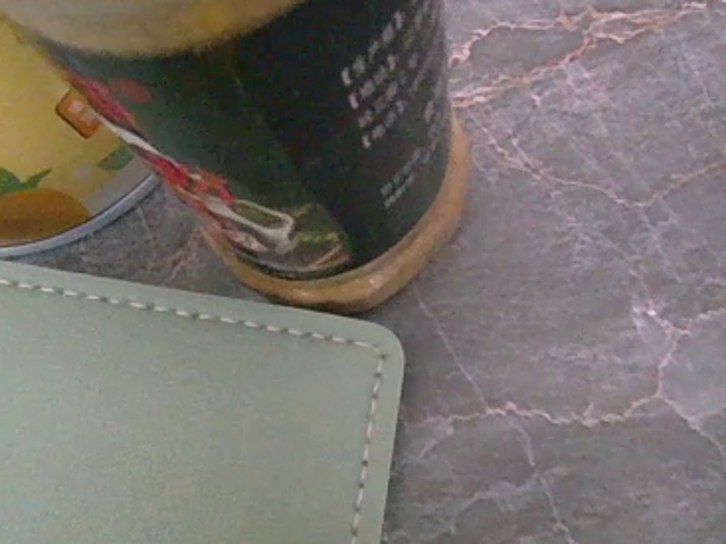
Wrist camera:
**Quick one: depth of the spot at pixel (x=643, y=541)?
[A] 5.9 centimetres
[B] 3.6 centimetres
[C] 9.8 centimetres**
C

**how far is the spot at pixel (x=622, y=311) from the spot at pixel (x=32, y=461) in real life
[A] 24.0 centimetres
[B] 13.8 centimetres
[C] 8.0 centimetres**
C

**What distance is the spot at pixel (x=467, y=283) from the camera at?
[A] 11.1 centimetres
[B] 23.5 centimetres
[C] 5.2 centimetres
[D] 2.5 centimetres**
A

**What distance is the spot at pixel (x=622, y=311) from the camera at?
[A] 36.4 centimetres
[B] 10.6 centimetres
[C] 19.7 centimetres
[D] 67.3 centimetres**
B

